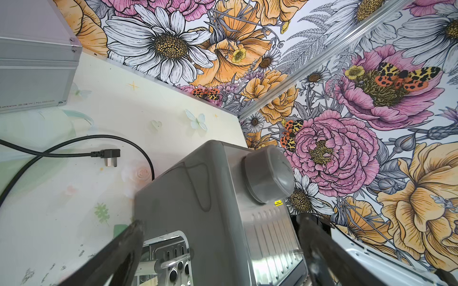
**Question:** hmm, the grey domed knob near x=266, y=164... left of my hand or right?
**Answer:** Confirmed: right.

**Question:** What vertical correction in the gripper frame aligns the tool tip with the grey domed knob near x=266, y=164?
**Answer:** It's 3.8 cm down.

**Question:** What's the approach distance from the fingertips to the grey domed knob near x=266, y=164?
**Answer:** Approx. 11.4 cm.

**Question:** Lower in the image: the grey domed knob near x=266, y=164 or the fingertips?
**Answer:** In the image, the fingertips appear lower than the grey domed knob near x=266, y=164.

